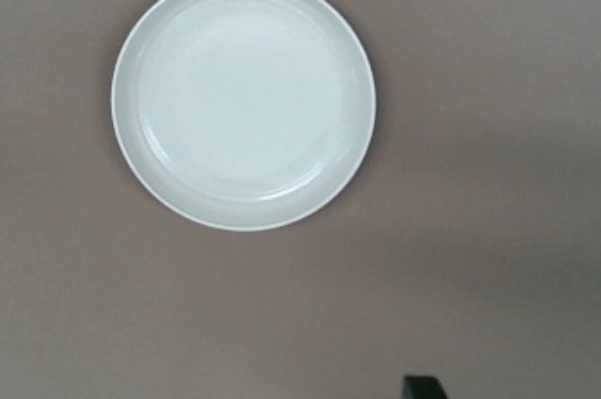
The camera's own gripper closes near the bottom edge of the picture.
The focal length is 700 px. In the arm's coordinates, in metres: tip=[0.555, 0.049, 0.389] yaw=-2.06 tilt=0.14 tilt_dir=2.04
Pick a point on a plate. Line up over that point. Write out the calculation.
Plate: at (242, 79)
Going straight down, the gripper lands at: (270, 100)
Offset right in the picture: about -0.021 m
Offset up in the picture: about 0.016 m
Picture right, in the arm's axes = (cos(yaw), sin(yaw)) = (cos(-2.06), sin(-2.06)) = (-0.470, -0.883)
Picture up, in the arm's axes = (-sin(yaw), cos(yaw)) = (0.883, -0.470)
Move = offset right * picture right + offset up * picture up = -0.021 * (-0.470, -0.883) + 0.016 * (0.883, -0.470) = (0.024, 0.011) m
New position = tip + move = (0.555, 0.049) + (0.024, 0.011) = (0.579, 0.060) m
Distance to move = sqrt(0.024^2 + 0.011^2) = 0.026 m
Already lined up (within 0.02 m)? 0.026 >= 0.02, so no
